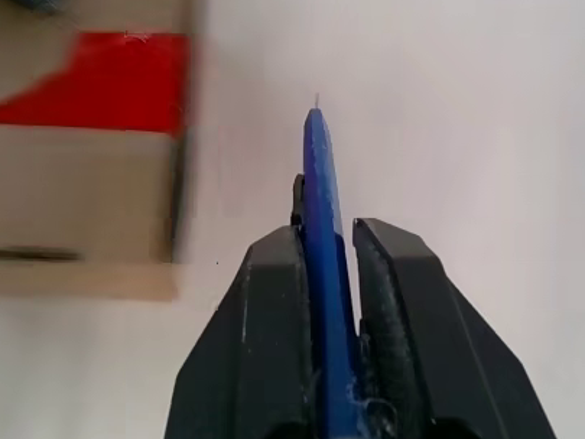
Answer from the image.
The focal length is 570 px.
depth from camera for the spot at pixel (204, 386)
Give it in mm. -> 63 mm
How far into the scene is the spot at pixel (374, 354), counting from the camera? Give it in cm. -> 7.1 cm
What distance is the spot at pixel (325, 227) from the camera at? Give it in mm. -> 91 mm
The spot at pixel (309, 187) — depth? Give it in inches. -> 4.0 in
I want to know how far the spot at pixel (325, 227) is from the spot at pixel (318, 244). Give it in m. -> 0.005 m
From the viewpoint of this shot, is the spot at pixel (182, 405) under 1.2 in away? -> no
